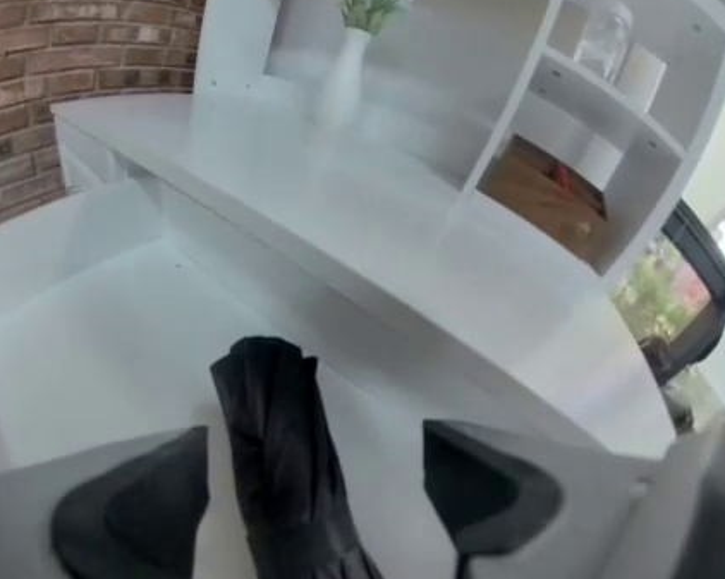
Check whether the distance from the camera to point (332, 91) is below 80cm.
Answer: Yes
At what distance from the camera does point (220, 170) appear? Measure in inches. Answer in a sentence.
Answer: Point (220, 170) appears at a camera distance of 6.3in.
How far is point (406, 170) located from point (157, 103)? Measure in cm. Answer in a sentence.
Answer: The real-world distance between point (406, 170) and point (157, 103) is approximately 45.5cm.
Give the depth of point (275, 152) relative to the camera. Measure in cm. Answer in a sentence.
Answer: The z-distance from the camera to point (275, 152) is 23.4cm.
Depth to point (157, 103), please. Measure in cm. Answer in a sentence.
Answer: Point (157, 103) lies at roughly 31.8cm from the camera.
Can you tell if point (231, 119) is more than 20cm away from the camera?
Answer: Yes
